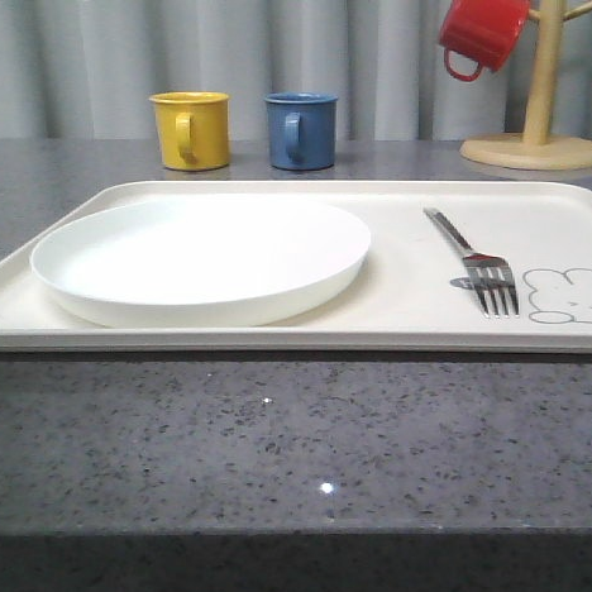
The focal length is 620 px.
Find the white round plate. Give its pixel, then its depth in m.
(90, 263), 0.370 m
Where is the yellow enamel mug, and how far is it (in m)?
(192, 125), 0.589 m
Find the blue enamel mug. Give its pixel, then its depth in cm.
(301, 127), 59.4 cm
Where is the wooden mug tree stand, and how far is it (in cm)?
(535, 149), 66.5 cm
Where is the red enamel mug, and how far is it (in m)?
(485, 33), 0.609 m
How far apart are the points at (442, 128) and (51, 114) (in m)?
0.51
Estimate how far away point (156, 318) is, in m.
0.27
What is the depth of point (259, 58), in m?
0.75
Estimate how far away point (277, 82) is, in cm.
81.6
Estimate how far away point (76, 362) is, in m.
0.28
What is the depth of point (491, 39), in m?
0.61
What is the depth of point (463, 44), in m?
0.62
